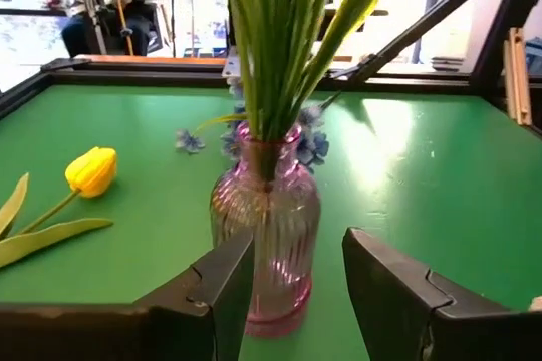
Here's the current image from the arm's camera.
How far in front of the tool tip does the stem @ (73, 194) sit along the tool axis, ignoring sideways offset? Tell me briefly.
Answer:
Roughly 6.5 inches ahead of the tips.
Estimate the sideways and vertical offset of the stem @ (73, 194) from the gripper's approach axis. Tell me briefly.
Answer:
Move 7.2 inches to the left and 1.9 inches down.
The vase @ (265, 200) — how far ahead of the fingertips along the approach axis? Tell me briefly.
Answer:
Roughly 1.7 inches ahead of the tips.
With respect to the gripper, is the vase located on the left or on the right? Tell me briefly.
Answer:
For the vase, it's left.
